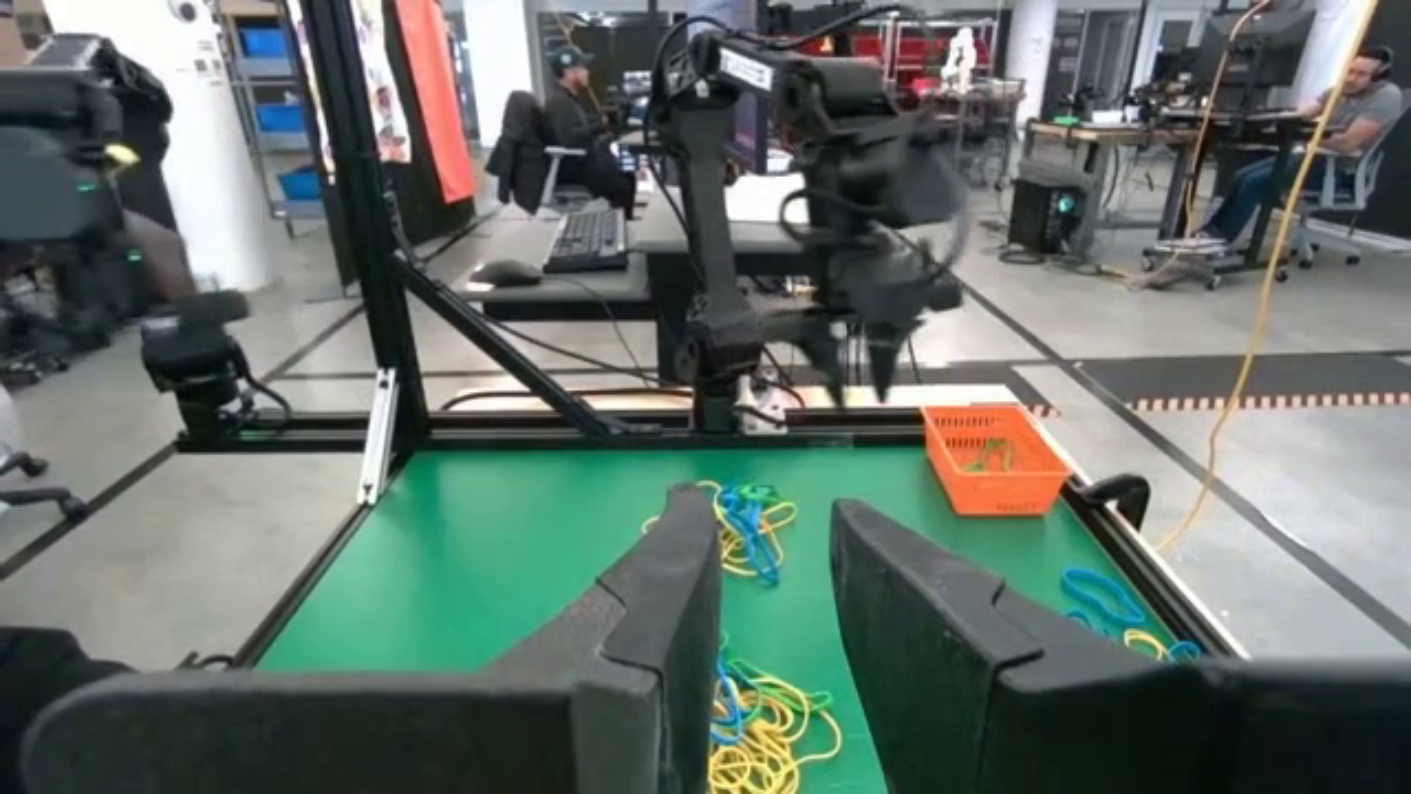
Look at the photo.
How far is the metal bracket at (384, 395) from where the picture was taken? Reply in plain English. Close to 777 mm.
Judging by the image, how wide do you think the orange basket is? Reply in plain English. Something like 128 mm.
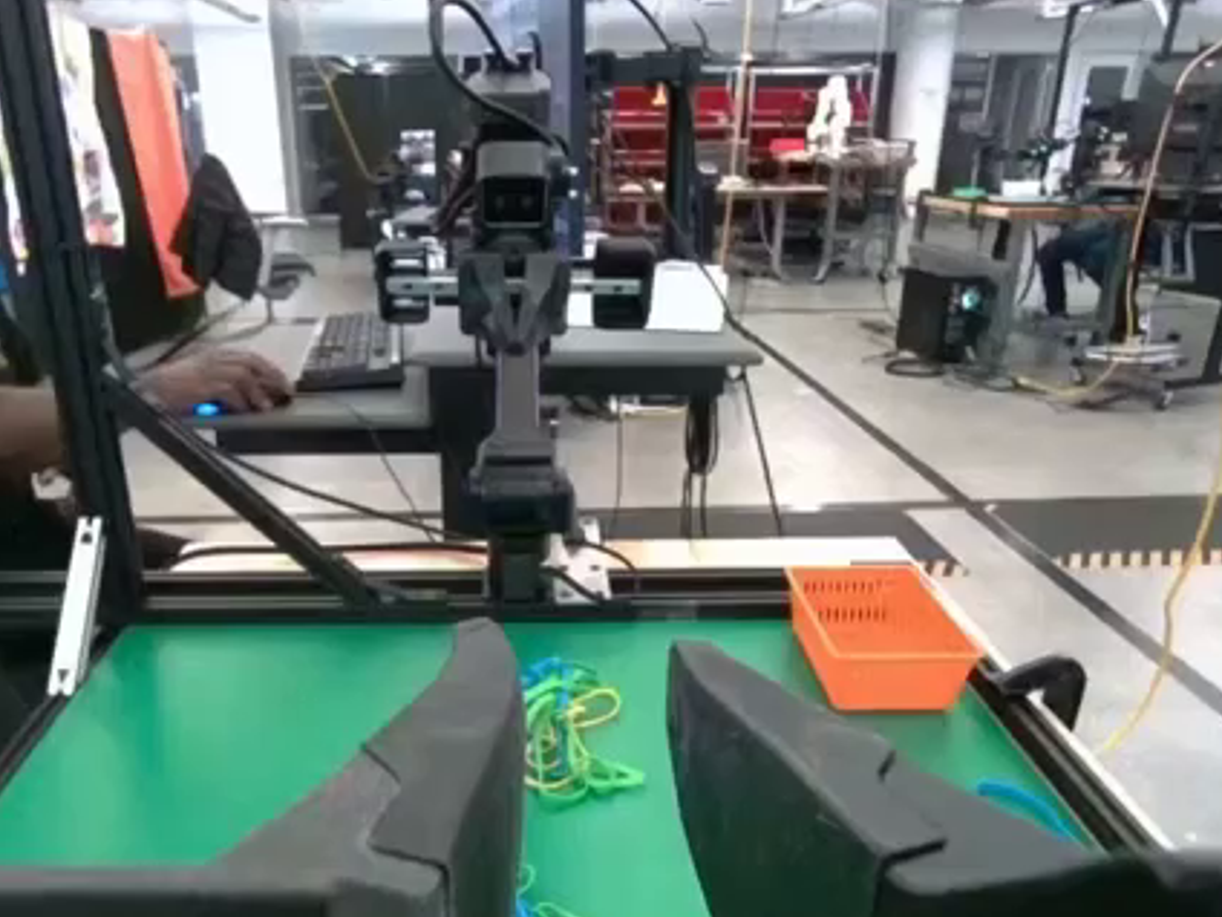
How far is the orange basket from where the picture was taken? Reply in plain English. Close to 798 mm.
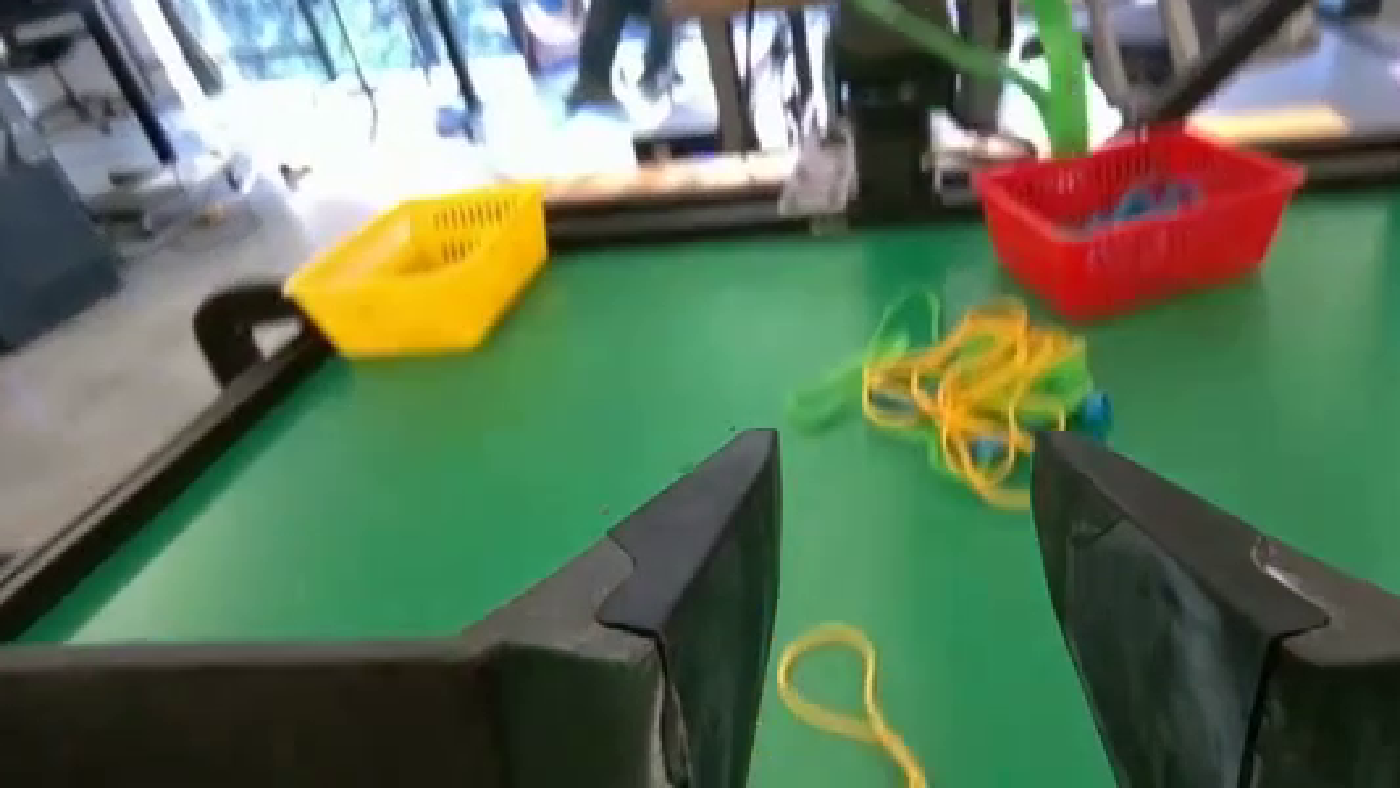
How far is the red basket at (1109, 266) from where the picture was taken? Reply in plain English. Close to 450 mm.
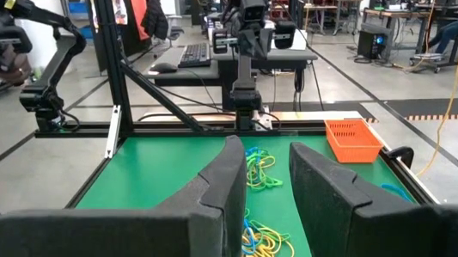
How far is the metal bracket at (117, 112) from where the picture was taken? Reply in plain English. Close to 785 mm.
